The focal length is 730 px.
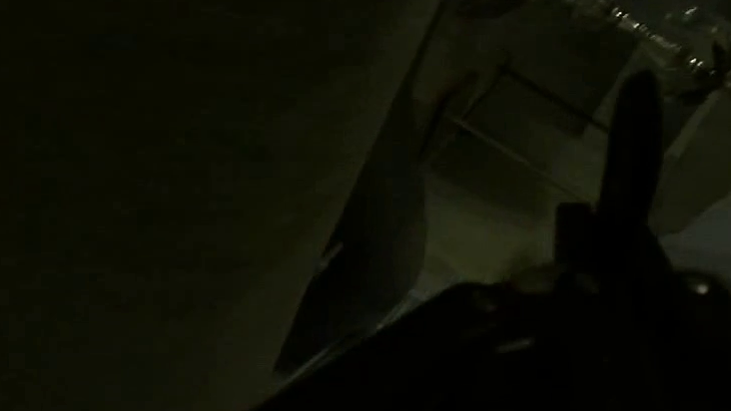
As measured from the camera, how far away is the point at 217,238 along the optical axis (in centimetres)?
36.0

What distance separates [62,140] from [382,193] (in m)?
0.614

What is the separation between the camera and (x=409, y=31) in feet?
1.145

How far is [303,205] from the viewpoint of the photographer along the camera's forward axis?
1.272 feet

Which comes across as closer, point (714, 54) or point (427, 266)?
point (714, 54)

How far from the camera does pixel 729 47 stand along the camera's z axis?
96.4 cm

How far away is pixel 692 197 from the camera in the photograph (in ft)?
2.898

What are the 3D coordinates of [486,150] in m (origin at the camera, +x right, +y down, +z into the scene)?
(0.297, -0.135, 1.760)

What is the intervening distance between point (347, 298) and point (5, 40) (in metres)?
0.841

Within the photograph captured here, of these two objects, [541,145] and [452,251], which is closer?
[452,251]

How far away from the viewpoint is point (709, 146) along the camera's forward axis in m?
0.930

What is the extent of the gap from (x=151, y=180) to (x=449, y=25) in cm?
74.9

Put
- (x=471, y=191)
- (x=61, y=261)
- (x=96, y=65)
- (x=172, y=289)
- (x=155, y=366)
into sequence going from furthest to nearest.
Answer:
(x=471, y=191) → (x=155, y=366) → (x=172, y=289) → (x=61, y=261) → (x=96, y=65)

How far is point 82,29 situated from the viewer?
266 millimetres

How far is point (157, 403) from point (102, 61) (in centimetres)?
22.1

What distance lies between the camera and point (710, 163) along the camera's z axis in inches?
35.12

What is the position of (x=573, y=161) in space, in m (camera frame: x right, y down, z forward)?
(0.499, -0.106, 1.705)

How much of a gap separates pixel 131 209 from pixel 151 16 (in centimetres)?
9.2

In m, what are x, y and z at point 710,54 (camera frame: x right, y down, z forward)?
(0.480, -0.211, 0.961)

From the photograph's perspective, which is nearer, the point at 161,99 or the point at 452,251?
the point at 161,99

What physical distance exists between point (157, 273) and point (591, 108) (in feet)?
4.866

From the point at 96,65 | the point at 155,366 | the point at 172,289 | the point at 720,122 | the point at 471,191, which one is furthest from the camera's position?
the point at 471,191

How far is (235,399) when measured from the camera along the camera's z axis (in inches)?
19.68
